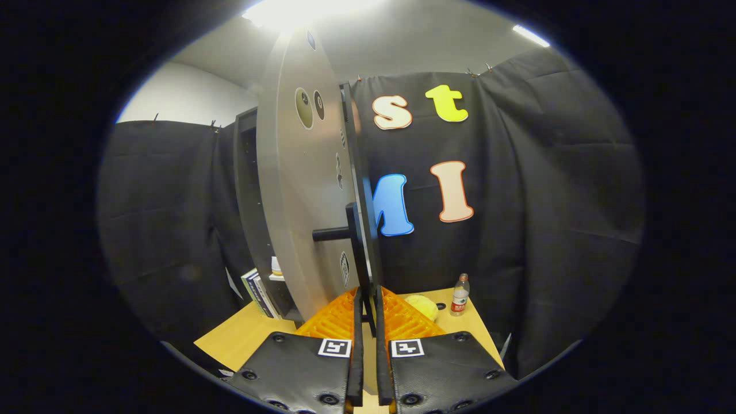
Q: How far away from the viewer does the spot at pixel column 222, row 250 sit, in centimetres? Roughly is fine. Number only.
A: 70
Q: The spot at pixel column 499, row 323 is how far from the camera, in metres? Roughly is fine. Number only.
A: 0.64
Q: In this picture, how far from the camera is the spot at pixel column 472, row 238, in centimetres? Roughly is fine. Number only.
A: 64
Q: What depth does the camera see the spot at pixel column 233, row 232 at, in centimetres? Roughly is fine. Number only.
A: 69
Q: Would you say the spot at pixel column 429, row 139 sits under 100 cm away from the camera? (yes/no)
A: yes
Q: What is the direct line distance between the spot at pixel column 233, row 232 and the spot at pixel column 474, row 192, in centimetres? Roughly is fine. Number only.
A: 103
